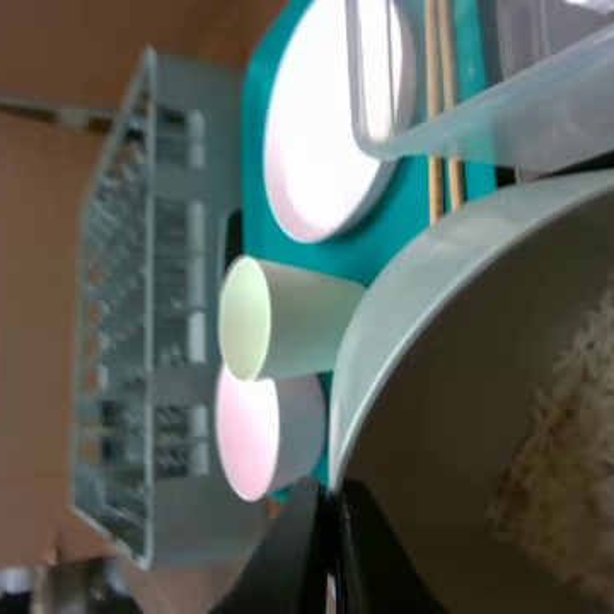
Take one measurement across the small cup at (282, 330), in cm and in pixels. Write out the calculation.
True size ≈ 6.6 cm
Opposite edges: (271, 378), (298, 269)
Apparent size = sqrt((298 - 271)^2 + (378 - 269)^2) = 112 px
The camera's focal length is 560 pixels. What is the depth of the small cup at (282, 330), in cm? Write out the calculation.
Distance from the camera = focal length * true size / apparent size = 560 * 6.6 / 112 = 33.0 cm
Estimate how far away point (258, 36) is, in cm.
55.8
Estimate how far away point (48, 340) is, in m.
1.00
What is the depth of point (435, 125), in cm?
17.3
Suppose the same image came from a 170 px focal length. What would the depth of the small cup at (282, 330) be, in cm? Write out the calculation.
Distance from the camera = focal length * true size / apparent size = 170 * 6.6 / 112 = 10.0 cm
